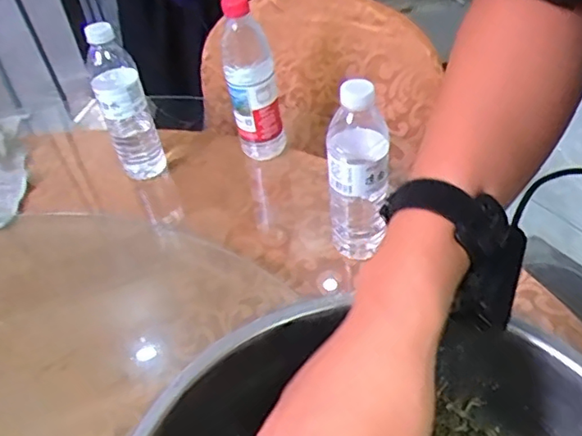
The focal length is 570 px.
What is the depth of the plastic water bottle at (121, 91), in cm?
75.5
